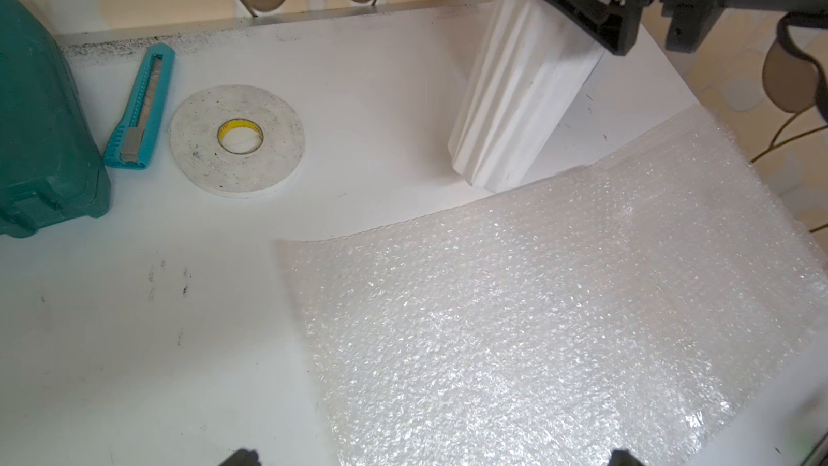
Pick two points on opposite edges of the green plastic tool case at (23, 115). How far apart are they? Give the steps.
Real size ≈ 18.4 cm
Edge pixels: (23, 6), (23, 236)
Size in the image = 236 − 6 = 230 px
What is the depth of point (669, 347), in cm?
39.6
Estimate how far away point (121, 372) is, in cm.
26.8
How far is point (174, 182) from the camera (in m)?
0.33
